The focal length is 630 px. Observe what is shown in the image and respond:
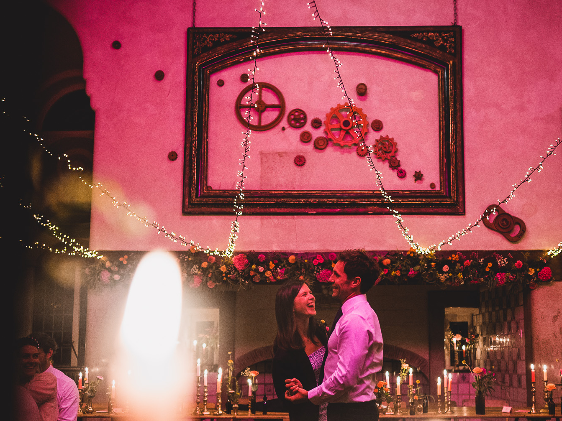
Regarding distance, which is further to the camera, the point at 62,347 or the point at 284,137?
the point at 62,347

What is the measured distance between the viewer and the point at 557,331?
23.0ft

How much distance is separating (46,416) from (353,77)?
5173 millimetres

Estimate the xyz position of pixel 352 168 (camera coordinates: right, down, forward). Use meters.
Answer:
(0.86, -0.49, 7.49)

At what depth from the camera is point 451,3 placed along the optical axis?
25.4ft

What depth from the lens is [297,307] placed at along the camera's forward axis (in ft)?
11.9

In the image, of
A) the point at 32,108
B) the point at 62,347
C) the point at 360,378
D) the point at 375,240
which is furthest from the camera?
the point at 62,347

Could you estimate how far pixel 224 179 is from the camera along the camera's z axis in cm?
758

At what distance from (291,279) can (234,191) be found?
1.27m

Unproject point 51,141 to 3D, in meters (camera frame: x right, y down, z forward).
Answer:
(-3.62, -1.08, 10.39)

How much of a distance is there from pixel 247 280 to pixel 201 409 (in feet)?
5.43

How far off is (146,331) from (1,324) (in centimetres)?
609

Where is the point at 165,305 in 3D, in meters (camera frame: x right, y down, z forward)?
(-1.36, 1.13, 7.49)

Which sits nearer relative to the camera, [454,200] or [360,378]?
[360,378]

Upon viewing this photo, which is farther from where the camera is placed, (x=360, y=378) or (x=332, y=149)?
(x=332, y=149)

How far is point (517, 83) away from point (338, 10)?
2.32 m

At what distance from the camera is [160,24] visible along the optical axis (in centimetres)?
797

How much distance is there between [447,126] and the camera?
7456 mm

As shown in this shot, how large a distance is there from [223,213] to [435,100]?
9.36 feet

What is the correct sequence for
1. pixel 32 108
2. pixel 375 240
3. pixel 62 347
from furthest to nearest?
pixel 62 347 → pixel 32 108 → pixel 375 240

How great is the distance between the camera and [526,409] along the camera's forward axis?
6076 mm

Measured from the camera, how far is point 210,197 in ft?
24.7

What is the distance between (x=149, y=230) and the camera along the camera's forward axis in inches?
293
